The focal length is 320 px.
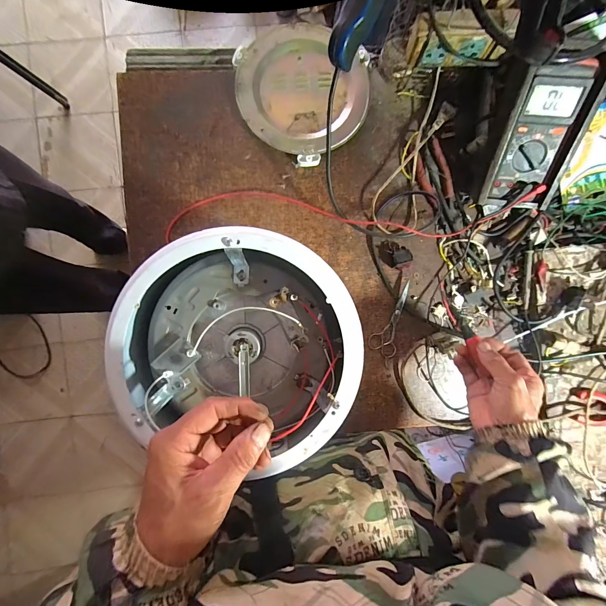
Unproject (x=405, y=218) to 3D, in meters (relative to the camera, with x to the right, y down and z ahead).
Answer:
(0.166, -0.138, 0.524)

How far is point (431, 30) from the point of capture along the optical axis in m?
0.386

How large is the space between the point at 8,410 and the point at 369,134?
1444mm

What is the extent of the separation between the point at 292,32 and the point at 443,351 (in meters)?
0.550

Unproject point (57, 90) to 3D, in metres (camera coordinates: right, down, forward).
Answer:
(-0.866, -0.750, 1.141)

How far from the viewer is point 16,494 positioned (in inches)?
46.70

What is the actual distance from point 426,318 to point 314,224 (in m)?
0.234

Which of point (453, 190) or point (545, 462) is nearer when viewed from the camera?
point (545, 462)

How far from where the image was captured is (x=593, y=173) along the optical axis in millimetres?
483

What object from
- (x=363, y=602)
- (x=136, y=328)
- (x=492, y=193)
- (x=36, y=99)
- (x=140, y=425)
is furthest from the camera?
(x=36, y=99)

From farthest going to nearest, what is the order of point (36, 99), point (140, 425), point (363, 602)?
1. point (36, 99)
2. point (140, 425)
3. point (363, 602)

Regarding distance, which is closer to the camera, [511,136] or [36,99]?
[511,136]

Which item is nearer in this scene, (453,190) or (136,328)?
(136,328)

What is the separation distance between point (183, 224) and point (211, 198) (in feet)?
0.193

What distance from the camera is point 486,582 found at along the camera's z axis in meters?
0.223

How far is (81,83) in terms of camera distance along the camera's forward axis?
1180 millimetres

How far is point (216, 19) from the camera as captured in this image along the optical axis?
1.257 m

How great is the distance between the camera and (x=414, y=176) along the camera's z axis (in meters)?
0.519

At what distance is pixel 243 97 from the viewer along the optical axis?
491mm

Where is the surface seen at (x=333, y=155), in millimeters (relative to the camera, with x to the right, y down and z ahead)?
(48, -234, 512)

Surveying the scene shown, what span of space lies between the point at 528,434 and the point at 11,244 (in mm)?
801

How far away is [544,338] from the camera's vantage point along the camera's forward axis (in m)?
0.505
